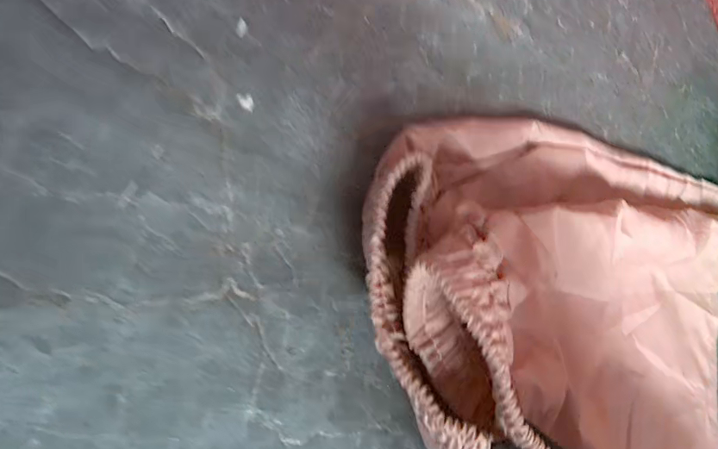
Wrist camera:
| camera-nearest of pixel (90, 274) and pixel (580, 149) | Pixel (90, 274). |
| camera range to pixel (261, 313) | 11.0 inches. |
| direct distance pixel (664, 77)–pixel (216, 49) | 16.6 inches. |
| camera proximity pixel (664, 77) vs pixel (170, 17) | Pixel (170, 17). |
